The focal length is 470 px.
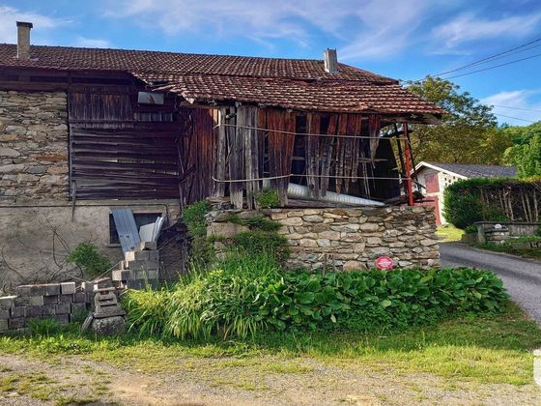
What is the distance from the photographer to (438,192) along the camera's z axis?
89.8 feet

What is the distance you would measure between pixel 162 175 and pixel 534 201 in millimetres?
13957

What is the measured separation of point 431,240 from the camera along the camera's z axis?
32.7 feet

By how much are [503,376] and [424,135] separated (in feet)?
79.7

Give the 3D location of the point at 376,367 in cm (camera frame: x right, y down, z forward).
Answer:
(131, 204, 595)

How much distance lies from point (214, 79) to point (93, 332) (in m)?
6.35

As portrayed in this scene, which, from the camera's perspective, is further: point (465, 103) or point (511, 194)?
point (465, 103)

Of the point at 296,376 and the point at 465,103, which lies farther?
the point at 465,103

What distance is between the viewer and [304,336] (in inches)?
276

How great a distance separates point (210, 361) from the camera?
6210 mm

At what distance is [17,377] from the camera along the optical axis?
5.51 meters

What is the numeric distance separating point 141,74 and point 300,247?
5.49 metres

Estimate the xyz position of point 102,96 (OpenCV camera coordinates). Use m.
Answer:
(-4.33, -2.76, 12.05)

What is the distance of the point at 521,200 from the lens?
60.1ft

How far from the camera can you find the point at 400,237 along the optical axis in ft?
32.4

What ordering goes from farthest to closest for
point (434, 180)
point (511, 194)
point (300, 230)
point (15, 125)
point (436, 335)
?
point (434, 180), point (511, 194), point (15, 125), point (300, 230), point (436, 335)

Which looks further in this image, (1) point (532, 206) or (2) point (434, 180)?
(2) point (434, 180)

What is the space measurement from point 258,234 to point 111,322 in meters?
3.06

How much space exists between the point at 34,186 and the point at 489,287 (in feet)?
33.6

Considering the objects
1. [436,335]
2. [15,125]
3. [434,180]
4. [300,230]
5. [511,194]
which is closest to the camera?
[436,335]

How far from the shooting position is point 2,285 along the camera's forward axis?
10789mm

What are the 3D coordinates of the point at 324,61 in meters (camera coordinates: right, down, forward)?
(1.78, -4.72, 15.91)

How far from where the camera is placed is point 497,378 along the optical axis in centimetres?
555
